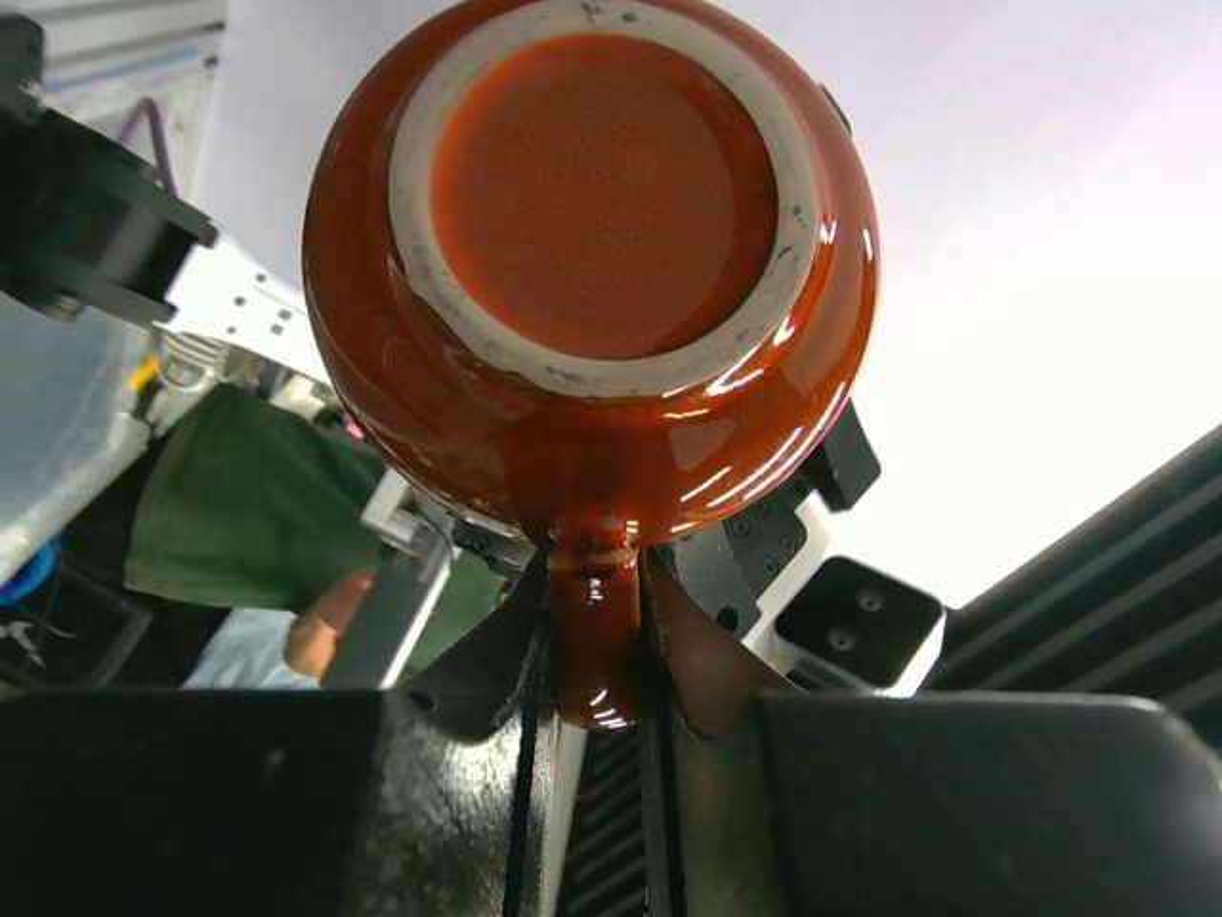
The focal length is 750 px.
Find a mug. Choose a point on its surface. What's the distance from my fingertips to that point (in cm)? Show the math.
Where the fingertips would meet: pixel (596, 554), depth ≈ 14.9 cm
Mug: pixel (592, 247), depth ≈ 11.3 cm
Forward = object depth − fingertip depth = 11.3 − 14.9 = -3.6 cm
Right of the fingertips ≈ 0.0 cm
Down from the fingertips ≈ -5.1 cm
Total distance = √(forward² + right² + down²) = √((-3.6)² + 0.0² + (-5.1)²) = 6.2 cm
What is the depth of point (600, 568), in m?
0.111
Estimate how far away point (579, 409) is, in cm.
11.0
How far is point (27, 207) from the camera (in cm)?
33.6
